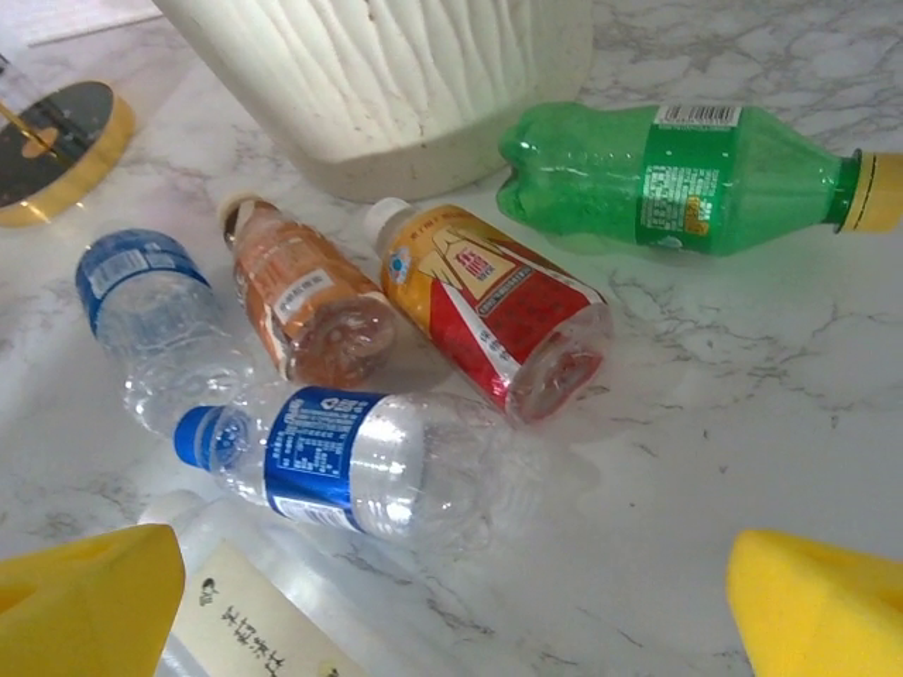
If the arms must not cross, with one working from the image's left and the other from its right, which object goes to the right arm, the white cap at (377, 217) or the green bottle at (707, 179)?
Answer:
the green bottle
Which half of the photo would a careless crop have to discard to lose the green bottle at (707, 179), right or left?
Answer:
right
